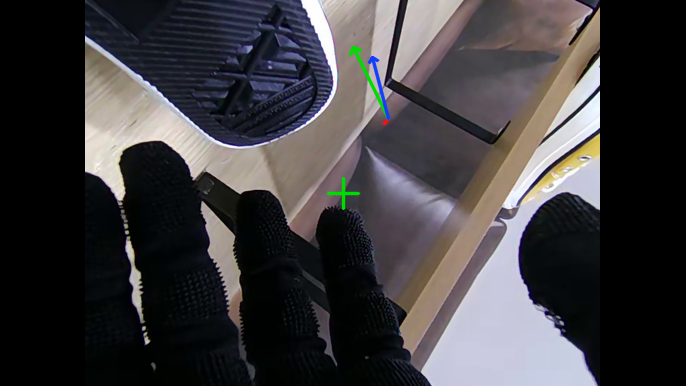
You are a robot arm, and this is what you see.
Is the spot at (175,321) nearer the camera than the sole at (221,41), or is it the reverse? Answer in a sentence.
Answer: The nearer one is the spot at (175,321).
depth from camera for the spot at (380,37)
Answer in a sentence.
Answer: I'd estimate 39.6 cm.
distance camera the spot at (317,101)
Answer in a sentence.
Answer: The depth is 16.6 cm.
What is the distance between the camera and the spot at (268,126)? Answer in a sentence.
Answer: The depth is 16.1 cm.
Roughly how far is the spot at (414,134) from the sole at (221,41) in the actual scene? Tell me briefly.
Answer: ~44.1 cm
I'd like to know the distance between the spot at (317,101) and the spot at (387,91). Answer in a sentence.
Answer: My estimate is 37.7 cm.
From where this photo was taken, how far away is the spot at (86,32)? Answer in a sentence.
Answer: The depth is 8.7 cm.
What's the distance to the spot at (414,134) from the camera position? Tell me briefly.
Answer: 53.2 cm or so.
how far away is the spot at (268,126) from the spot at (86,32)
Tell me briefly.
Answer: About 8.1 cm.
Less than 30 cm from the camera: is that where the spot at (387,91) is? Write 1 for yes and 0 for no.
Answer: 0
